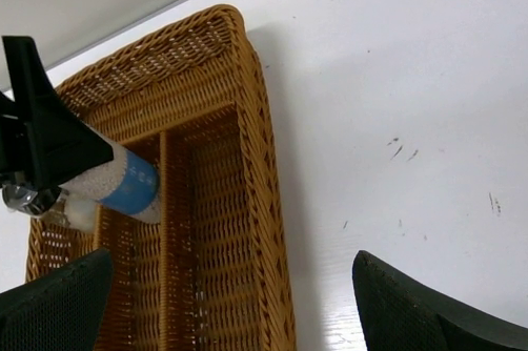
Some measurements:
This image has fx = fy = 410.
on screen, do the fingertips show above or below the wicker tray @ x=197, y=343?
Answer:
above
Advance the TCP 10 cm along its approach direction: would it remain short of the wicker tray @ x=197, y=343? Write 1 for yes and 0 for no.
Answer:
0
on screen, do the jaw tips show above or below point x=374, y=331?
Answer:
above
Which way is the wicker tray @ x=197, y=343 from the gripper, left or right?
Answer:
left
